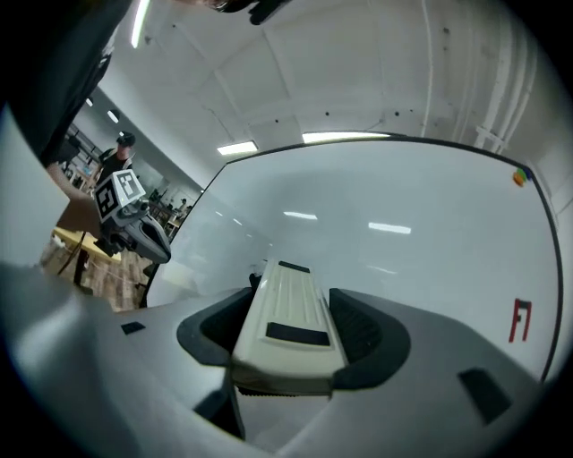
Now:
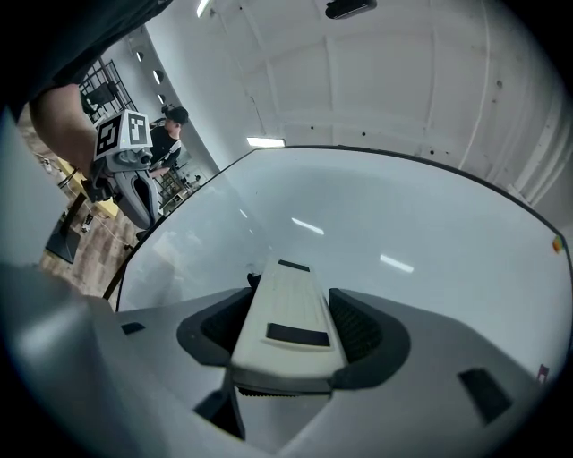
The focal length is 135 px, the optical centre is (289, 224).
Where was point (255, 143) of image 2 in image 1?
[227, 152]
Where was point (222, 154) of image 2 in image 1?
[200, 171]
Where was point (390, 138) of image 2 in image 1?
[353, 110]
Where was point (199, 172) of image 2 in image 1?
[182, 194]
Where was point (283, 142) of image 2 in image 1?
[253, 144]
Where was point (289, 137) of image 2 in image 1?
[258, 137]
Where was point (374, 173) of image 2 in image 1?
[319, 162]
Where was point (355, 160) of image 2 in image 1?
[305, 154]
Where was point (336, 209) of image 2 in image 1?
[291, 202]
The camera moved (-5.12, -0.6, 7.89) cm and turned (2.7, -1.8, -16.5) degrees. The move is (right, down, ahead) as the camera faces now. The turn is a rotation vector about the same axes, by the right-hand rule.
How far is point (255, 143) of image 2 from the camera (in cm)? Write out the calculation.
In image 1: (227, 152)
Lens distortion: too large to triangulate
Estimated depth ≈ 277.4 cm
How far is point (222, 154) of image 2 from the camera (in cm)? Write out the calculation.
In image 1: (200, 171)
Lens distortion: too large to triangulate
Estimated depth ≈ 378.9 cm
